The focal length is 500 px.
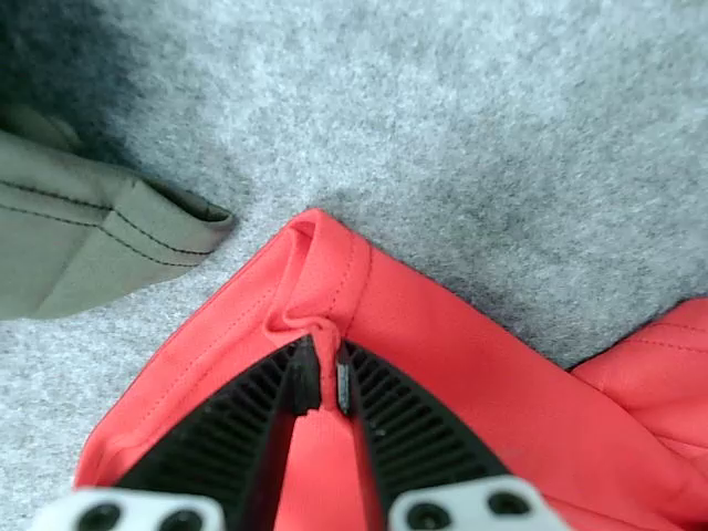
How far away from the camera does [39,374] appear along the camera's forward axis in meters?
0.186

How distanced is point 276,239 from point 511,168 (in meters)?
0.069

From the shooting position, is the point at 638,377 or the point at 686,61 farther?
the point at 638,377

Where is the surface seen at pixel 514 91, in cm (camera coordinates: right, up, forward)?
(4.4, 4.3, 12.9)

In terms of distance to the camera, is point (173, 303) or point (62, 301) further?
point (173, 303)

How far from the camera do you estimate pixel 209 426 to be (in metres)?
0.093

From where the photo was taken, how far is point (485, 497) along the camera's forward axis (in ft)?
0.249

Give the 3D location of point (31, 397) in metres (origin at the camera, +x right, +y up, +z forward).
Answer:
(-0.118, -0.052, 0.192)

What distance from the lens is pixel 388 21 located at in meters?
0.123

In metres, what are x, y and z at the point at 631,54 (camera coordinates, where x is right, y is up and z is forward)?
(0.071, 0.051, 0.124)

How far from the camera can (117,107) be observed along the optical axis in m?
0.136

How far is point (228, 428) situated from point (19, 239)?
0.227 ft

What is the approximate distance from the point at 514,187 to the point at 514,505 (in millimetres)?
89

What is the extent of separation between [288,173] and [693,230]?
0.386 feet

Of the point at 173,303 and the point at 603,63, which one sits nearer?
the point at 603,63

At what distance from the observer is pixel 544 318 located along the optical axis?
162 mm

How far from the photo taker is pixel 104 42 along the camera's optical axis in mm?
128

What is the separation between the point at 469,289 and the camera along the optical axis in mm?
158

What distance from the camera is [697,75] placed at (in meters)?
0.125

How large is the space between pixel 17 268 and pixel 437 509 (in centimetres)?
11.2

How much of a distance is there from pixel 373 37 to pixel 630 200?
0.084 m
